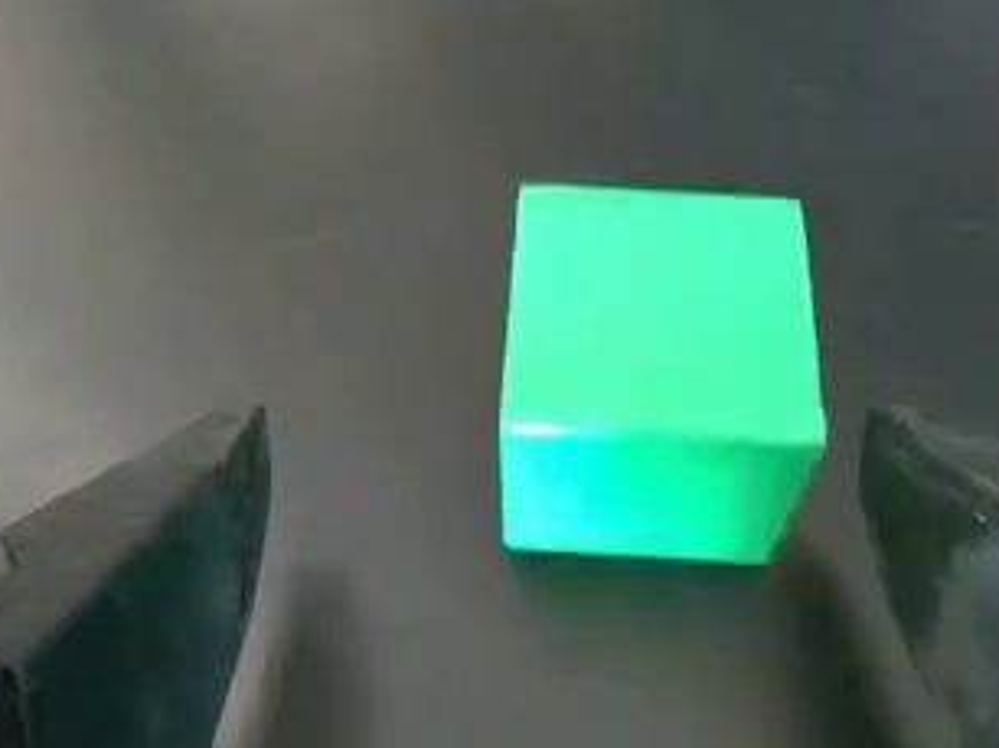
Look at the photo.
[INFO] the green block est. width: 2.9cm
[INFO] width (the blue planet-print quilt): no blue planet-print quilt in this image
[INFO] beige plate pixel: no beige plate visible
